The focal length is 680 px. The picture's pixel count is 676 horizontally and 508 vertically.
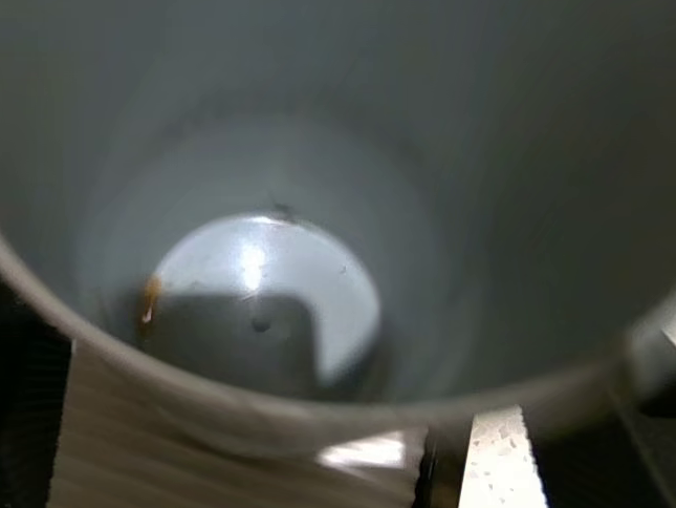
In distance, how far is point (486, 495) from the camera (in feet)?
0.737

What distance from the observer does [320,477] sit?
151mm

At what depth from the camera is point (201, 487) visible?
0.478 feet

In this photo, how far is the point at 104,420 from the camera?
147mm

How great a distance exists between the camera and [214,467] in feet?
0.484
